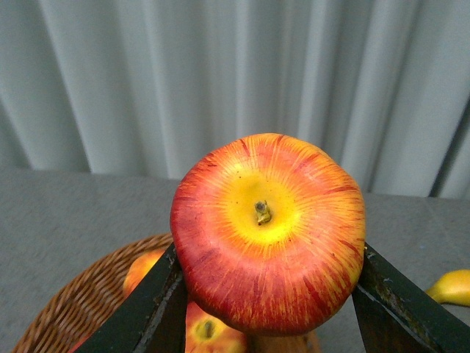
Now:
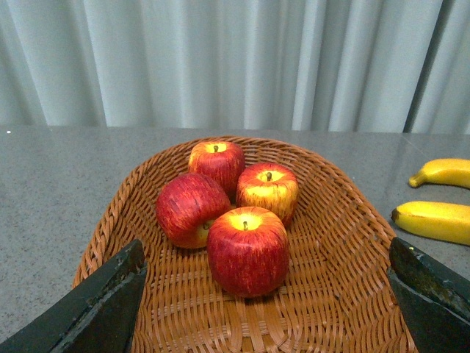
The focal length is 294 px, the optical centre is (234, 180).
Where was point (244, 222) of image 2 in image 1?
out of view
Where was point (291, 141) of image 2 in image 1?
hidden
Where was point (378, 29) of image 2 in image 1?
[401, 78]
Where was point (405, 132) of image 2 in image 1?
[431, 197]
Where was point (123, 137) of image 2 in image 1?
[101, 191]
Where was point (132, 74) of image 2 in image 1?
[113, 122]
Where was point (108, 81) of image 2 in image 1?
[86, 131]
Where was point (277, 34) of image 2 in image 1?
[273, 82]
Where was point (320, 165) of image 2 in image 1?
hidden
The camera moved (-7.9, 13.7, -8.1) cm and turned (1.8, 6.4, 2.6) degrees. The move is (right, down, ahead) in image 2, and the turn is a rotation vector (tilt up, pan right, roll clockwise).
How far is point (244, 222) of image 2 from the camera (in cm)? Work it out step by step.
Match in image 1: out of view, so can't triangulate
Depth by eye ≈ 23.9 cm
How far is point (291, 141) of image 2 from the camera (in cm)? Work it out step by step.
Match in image 1: hidden, so can't triangulate
Depth by eye ≈ 59.1 cm
